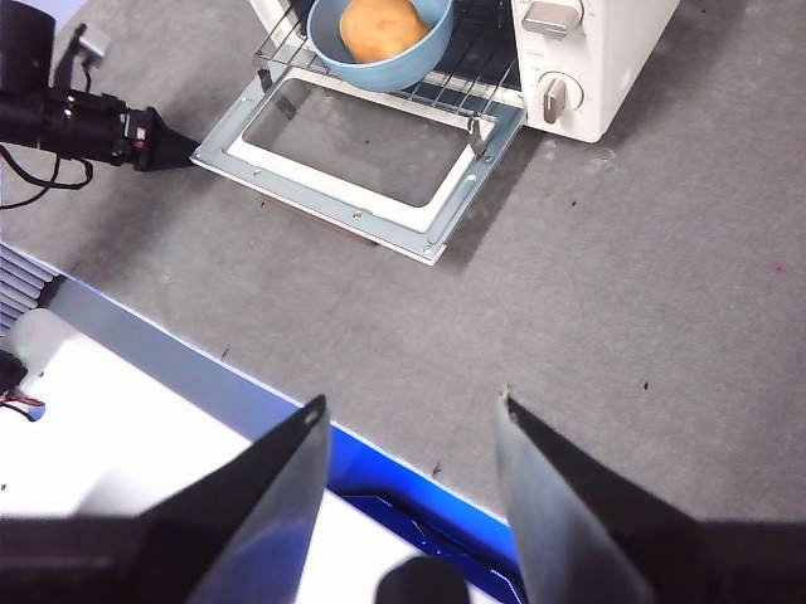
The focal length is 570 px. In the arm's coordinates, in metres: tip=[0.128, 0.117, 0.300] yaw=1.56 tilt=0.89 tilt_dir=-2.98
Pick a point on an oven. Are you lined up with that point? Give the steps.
Oven: at (593, 64)
Going straight down, the gripper lands at: (499, 542)
Error right in the image ~ 0.093 m
Error up in the image ~ 0.294 m
Image right, in the arm's axes = (cos(yaw), sin(yaw)) = (cos(1.56), sin(1.56)) = (0.011, 1.000)
Image up, in the arm's axes = (-sin(yaw), cos(yaw)) = (-1.000, 0.011)
Move = error right * image right + error up * image up = 0.093 * (0.011, 1.000) + 0.294 * (-1.000, 0.011) = (-0.293, 0.096) m
Goal = tip + move = (0.128, 0.117) + (-0.293, 0.096) = (-0.165, 0.213) m
Length of the move = sqrt((-0.293)**2 + 0.096**2) = 0.308 m
Lined up (within 0.02 m)? 0.308 >= 0.02, so no
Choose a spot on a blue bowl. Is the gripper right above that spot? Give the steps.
Blue bowl: at (393, 74)
Going straight down, the gripper lands at: (499, 542)
Error right in the image ~ -0.050 m
Error up in the image ~ 0.315 m
Image right, in the arm's axes = (cos(yaw), sin(yaw)) = (cos(1.56), sin(1.56)) = (0.011, 1.000)
Image up, in the arm's axes = (-sin(yaw), cos(yaw)) = (-1.000, 0.011)
Move = error right * image right + error up * image up = -0.050 * (0.011, 1.000) + 0.315 * (-1.000, 0.011) = (-0.316, -0.047) m
Goal = tip + move = (0.128, 0.117) + (-0.316, -0.047) = (-0.188, 0.070) m
Length of the move = sqrt((-0.316)**2 + (-0.047)**2) = 0.319 m
Lined up (within 0.02 m)? 0.319 >= 0.02, so no
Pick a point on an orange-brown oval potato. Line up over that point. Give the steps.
Orange-brown oval potato: at (383, 27)
Going straight down, the gripper lands at: (499, 542)
Error right in the image ~ -0.055 m
Error up in the image ~ 0.347 m
Image right, in the arm's axes = (cos(yaw), sin(yaw)) = (cos(1.56), sin(1.56)) = (0.011, 1.000)
Image up, in the arm's axes = (-sin(yaw), cos(yaw)) = (-1.000, 0.011)
Move = error right * image right + error up * image up = -0.055 * (0.011, 1.000) + 0.347 * (-1.000, 0.011) = (-0.348, -0.051) m
Goal = tip + move = (0.128, 0.117) + (-0.348, -0.051) = (-0.220, 0.066) m
Length of the move = sqrt((-0.348)**2 + (-0.051)**2) = 0.352 m
Lined up before the move (within 0.02 m)? 0.352 >= 0.02, so no
